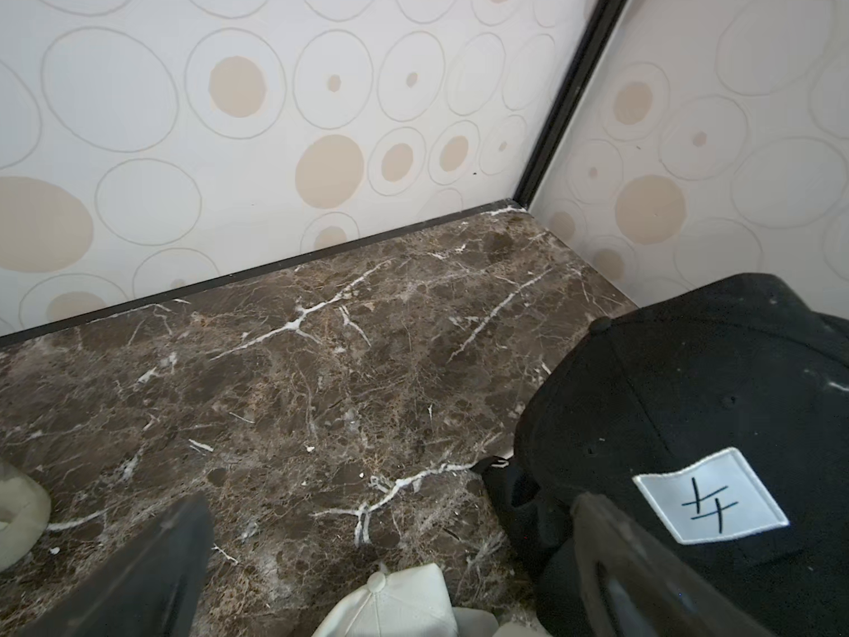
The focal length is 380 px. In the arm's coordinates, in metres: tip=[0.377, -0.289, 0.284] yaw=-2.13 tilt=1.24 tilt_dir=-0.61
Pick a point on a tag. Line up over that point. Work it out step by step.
Tag: pixel (712, 502)
Where the gripper would land: (337, 624)
Gap right in the picture ~ 0.169 m
Gap up in the picture ~ 0.030 m
Picture right, in the arm's axes = (cos(yaw), sin(yaw)) = (cos(-2.13), sin(-2.13)) = (-0.531, -0.848)
Picture up, in the arm's axes = (-sin(yaw), cos(yaw)) = (0.848, -0.531)
Move = gap right * picture right + gap up * picture up = 0.169 * (-0.531, -0.848) + 0.030 * (0.848, -0.531) = (-0.064, -0.159) m
Target = tip + move = (0.377, -0.289) + (-0.064, -0.159) = (0.313, -0.448) m
Length of the move = sqrt((-0.064)**2 + (-0.159)**2) = 0.171 m
Lined up already (within 0.02 m)? 0.171 >= 0.02, so no
